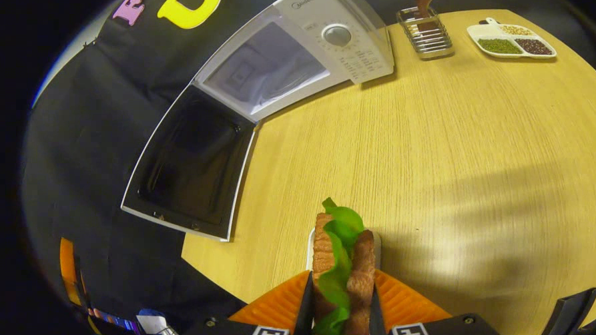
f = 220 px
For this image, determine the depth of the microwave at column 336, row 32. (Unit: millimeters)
The distance from the camera to the microwave at column 336, row 32 is 266 mm.
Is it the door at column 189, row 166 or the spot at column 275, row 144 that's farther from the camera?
Measured from the camera, the farther of the door at column 189, row 166 and the spot at column 275, row 144 is the spot at column 275, row 144.
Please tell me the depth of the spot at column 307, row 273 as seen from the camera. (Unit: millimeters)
Seen from the camera, the spot at column 307, row 273 lies at a depth of 126 mm.
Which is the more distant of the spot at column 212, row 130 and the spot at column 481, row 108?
Ranking the spot at column 212, row 130 and the spot at column 481, row 108 by depth, the farther comes out as the spot at column 212, row 130.
